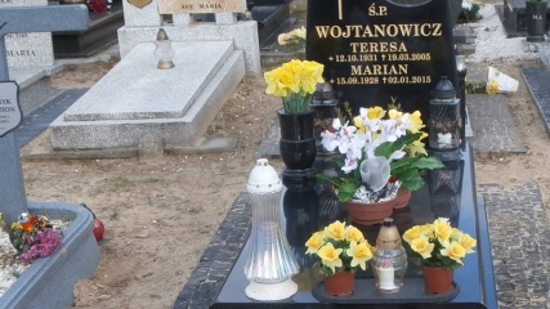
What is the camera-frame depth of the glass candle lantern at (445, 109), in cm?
417.4
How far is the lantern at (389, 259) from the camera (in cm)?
286.0
